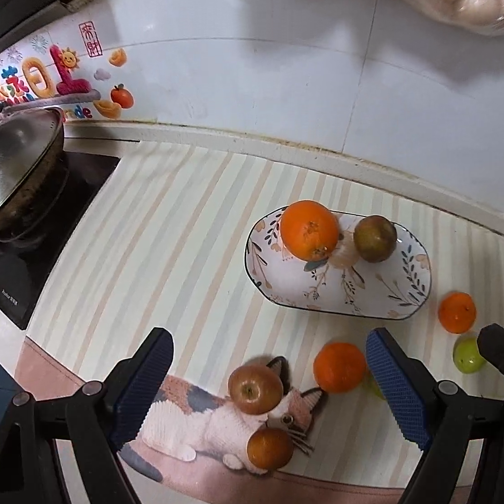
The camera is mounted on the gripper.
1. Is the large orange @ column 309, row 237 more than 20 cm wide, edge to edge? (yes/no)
no
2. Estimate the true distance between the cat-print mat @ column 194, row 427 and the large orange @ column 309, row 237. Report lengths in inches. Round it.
11 in
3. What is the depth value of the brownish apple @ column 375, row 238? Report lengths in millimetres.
349 mm
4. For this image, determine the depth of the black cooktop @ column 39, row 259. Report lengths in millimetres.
396 mm
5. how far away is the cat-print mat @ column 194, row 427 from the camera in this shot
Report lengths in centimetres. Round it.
29 cm
